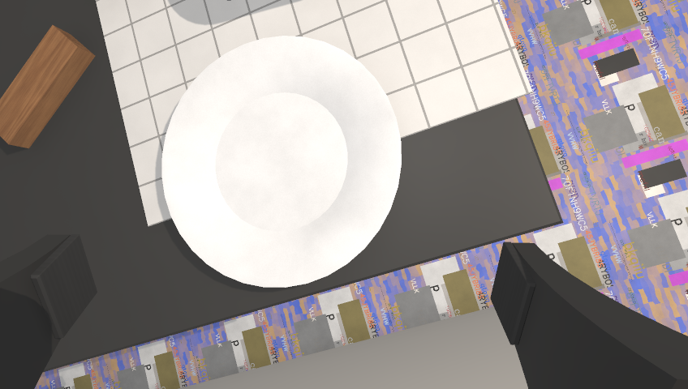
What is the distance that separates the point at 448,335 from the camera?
37.33 inches

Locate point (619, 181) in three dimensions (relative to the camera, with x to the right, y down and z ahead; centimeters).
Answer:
(67.8, -3.3, 107.2)

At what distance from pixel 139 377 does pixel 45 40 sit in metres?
1.21

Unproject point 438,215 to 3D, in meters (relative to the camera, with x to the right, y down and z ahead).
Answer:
(0.069, 0.015, 0.317)

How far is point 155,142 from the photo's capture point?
37.3 cm

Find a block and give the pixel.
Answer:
[41, 87]

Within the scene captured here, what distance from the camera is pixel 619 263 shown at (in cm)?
105.8

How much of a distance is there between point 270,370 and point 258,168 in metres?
0.94

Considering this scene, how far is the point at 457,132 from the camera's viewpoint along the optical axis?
1.047ft

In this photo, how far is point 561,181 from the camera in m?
1.10

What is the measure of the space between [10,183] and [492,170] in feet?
1.40

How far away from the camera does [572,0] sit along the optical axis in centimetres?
113.1

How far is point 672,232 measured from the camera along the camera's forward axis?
1.04 meters

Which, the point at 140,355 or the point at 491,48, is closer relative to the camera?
the point at 491,48

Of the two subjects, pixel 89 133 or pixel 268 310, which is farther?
pixel 268 310

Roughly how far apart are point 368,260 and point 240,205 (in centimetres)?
11.1

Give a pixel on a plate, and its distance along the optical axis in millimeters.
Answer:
[281,161], 342 millimeters

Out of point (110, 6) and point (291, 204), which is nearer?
point (291, 204)

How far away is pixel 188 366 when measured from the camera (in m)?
1.28
